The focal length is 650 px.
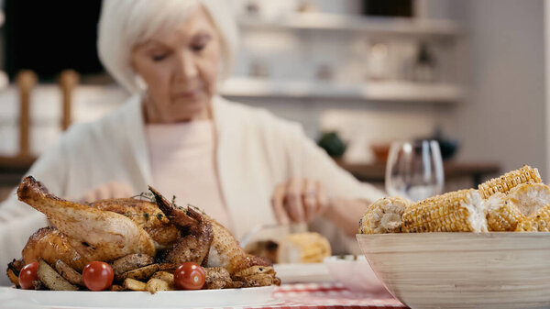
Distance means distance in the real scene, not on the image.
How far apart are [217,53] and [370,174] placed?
5.70 ft

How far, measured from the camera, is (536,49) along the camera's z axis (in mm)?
3504

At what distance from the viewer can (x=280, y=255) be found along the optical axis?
1.23 m

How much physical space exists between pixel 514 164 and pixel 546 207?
3.31 m

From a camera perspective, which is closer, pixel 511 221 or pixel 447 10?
pixel 511 221

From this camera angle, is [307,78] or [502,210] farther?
[307,78]

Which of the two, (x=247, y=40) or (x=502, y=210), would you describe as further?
(x=247, y=40)

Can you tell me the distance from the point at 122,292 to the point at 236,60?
1.55 m

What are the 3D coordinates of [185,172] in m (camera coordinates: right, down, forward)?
(-0.27, 0.06, 1.98)

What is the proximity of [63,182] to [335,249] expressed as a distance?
2.82 ft

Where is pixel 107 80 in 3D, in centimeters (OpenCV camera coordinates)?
(-97, -43, 374)

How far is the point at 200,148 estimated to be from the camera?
2.03 meters

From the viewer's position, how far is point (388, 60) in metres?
4.12

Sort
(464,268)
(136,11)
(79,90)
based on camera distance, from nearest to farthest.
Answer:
(464,268)
(136,11)
(79,90)

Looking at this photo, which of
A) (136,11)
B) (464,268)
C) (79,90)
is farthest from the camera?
(79,90)

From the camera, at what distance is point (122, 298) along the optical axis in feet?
1.92

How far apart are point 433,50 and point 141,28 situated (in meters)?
2.87

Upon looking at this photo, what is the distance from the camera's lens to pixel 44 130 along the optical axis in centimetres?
371

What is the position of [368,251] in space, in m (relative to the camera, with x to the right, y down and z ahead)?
(0.09, 0.09, 0.60)

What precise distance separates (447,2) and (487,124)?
2.96 ft

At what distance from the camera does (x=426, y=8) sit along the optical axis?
13.9 ft

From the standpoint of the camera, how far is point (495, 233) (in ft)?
1.75

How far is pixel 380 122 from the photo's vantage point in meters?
4.16
